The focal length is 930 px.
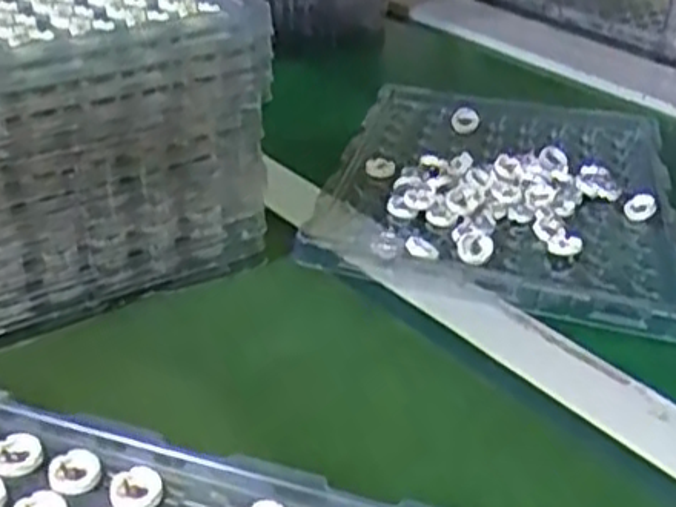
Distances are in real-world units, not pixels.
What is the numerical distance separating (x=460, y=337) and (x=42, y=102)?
26.7cm

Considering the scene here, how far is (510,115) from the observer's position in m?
0.86

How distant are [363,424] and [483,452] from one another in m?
0.06

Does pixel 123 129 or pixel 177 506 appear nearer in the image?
pixel 177 506

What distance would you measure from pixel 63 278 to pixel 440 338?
0.22 meters

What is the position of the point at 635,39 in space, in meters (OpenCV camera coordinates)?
(0.352, -0.254, 1.090)

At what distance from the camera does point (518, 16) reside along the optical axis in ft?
3.84

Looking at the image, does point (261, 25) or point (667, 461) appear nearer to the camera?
point (667, 461)

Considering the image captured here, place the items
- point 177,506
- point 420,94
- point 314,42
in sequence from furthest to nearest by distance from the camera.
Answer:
point 314,42 → point 420,94 → point 177,506

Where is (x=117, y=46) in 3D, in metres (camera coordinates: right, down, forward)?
(-0.114, -0.107, 0.481)

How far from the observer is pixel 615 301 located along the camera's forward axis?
57.6cm

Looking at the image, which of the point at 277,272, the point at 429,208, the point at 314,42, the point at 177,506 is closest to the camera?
the point at 177,506

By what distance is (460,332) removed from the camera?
1.809ft

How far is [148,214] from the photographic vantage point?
541 mm

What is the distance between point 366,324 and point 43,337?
186mm

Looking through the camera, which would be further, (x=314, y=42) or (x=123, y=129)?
(x=314, y=42)

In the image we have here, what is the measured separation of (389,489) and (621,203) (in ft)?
1.19

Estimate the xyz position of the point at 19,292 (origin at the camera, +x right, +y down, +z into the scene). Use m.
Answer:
(-0.177, 0.022, 0.517)

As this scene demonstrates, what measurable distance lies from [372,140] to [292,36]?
1.023ft

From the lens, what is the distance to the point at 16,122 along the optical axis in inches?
18.43

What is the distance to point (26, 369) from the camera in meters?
0.53

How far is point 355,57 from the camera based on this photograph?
1.08 meters

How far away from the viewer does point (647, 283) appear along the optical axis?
61.7 cm
